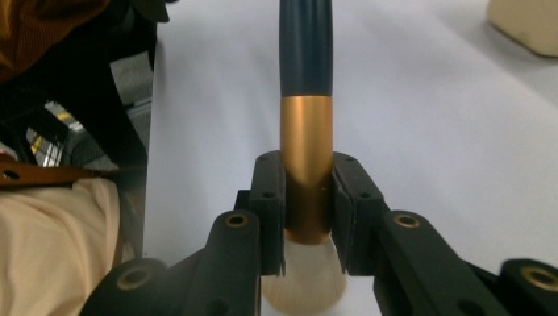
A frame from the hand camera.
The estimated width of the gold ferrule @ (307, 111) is 1.3 centimetres.
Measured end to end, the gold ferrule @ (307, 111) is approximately 4.1 centimetres.
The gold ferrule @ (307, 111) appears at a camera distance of 7.3 centimetres.
